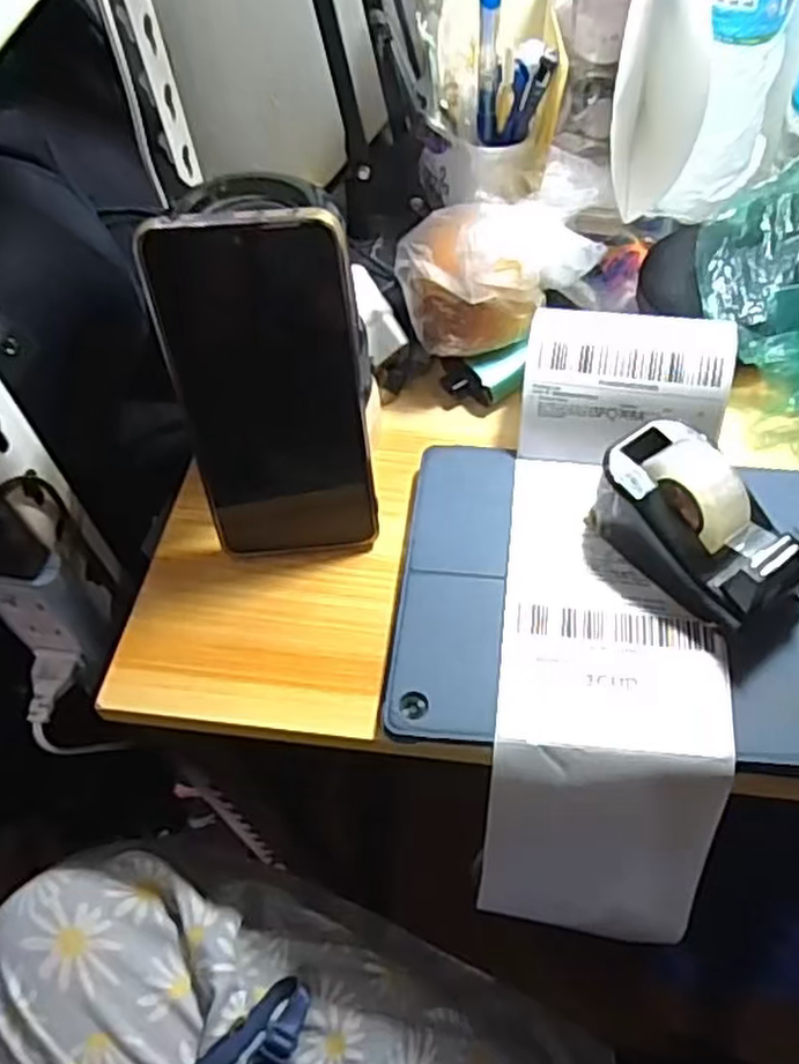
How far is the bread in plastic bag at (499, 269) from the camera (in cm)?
44.8
